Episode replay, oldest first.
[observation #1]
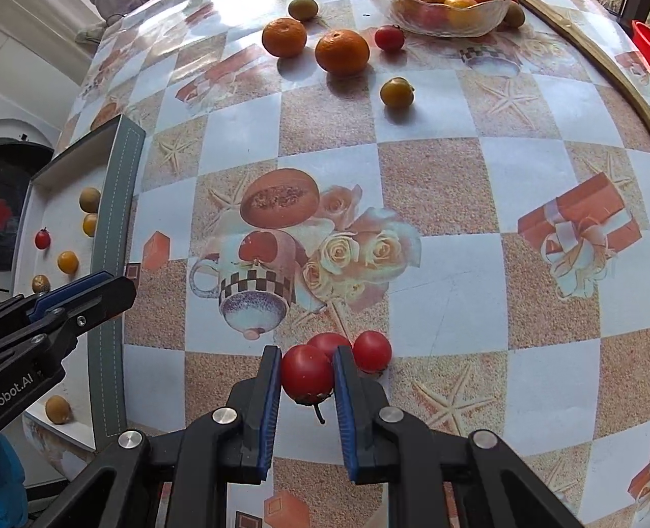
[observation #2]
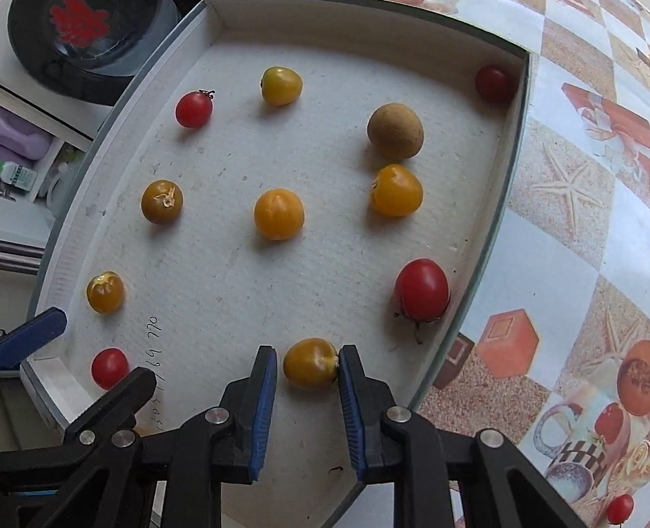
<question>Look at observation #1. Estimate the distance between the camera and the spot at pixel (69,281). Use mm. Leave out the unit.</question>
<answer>230</answer>
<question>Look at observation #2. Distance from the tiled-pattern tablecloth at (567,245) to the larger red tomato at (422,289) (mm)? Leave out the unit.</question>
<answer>86</answer>
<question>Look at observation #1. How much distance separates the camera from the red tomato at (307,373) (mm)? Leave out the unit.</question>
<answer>103</answer>
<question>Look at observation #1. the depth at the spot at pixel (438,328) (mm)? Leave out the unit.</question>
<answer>153</answer>
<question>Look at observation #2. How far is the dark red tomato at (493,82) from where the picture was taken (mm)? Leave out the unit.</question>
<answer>122</answer>
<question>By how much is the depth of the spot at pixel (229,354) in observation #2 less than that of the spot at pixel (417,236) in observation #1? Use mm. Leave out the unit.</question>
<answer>31</answer>
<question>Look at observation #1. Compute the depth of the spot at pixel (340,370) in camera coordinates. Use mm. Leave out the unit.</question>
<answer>99</answer>
